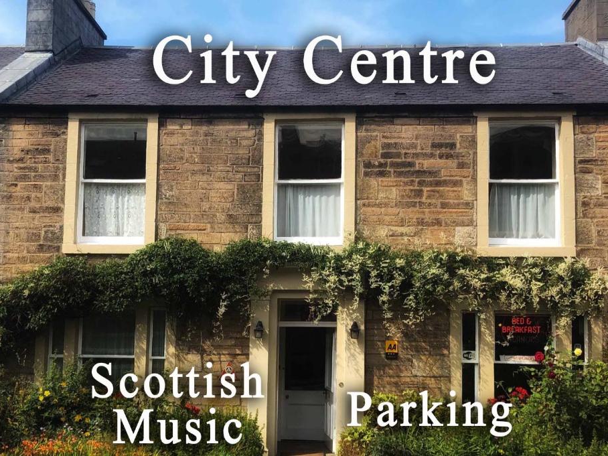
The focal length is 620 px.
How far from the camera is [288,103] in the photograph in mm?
9471

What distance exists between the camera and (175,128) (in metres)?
9.63

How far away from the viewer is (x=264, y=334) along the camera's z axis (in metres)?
9.11

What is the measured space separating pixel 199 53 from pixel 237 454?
7161 mm

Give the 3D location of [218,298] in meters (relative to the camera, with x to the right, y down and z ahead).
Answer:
(-1.24, 1.03, 9.04)

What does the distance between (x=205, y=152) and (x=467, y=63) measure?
4.75 metres

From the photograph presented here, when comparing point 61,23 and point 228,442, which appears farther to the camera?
point 61,23

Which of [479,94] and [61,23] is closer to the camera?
[479,94]

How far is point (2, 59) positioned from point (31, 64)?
1513mm

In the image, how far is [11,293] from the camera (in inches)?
349

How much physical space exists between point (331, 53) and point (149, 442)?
7395 mm

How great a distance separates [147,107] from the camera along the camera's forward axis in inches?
377

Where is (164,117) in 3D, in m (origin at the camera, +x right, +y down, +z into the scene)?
(-2.16, -1.71, 9.65)

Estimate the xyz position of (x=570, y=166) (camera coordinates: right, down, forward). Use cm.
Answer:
(395, -91, 918)

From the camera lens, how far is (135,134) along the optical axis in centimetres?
985

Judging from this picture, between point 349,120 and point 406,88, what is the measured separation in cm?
121

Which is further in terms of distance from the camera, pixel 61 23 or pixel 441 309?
pixel 61 23

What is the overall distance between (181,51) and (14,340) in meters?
5.92

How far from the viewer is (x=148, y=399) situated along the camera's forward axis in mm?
8855

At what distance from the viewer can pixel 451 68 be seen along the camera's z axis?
33.7 feet

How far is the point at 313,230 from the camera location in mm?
9507
